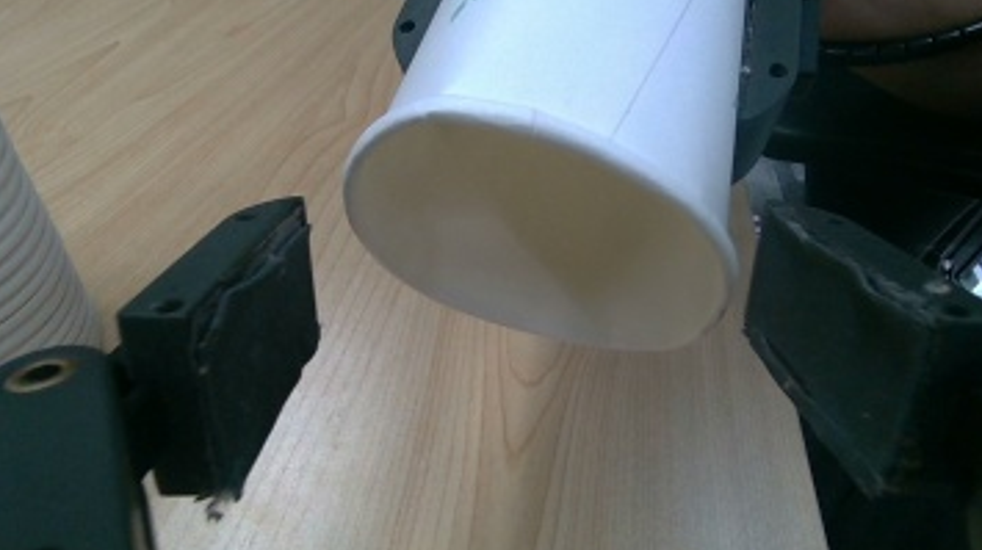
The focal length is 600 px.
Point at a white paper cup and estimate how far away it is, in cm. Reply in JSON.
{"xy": [579, 78], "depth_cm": 7.4}
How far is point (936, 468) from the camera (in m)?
0.072
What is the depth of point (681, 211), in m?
0.074
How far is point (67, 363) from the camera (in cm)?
6.9
